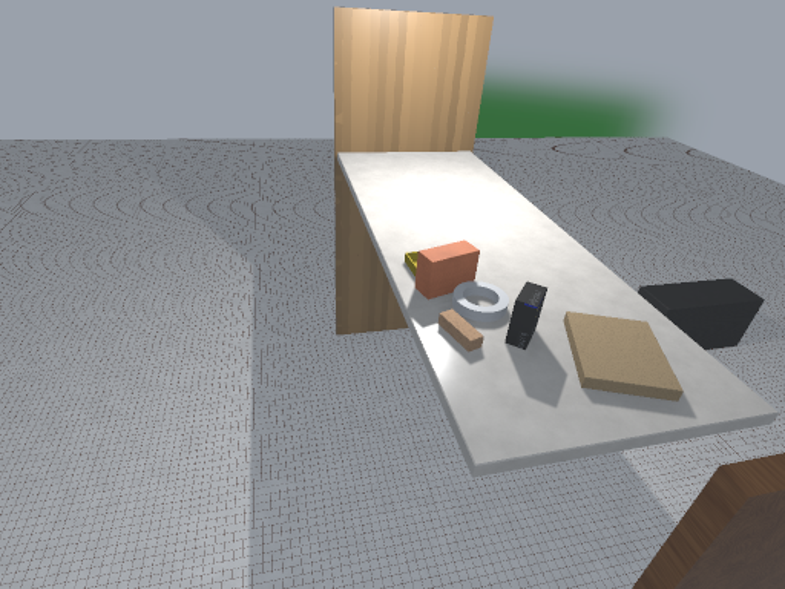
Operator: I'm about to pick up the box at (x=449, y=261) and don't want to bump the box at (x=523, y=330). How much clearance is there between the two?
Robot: 14.5cm
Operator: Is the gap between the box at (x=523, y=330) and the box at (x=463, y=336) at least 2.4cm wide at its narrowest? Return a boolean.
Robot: true
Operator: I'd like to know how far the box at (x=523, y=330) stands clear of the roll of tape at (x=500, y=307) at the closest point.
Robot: 2.9cm
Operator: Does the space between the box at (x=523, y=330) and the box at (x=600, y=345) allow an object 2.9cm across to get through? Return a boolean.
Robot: true
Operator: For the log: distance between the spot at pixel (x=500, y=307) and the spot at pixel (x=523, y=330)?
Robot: 10.0cm
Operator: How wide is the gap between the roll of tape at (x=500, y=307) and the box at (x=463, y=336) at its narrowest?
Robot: 2.9cm
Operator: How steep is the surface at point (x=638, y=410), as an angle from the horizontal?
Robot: 0 deg
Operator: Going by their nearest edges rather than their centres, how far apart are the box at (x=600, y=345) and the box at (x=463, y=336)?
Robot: 16.8cm
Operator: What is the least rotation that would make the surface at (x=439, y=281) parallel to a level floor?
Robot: 90 deg
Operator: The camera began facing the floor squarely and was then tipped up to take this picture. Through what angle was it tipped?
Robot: 56 deg
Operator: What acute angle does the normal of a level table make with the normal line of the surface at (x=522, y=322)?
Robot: 90 deg
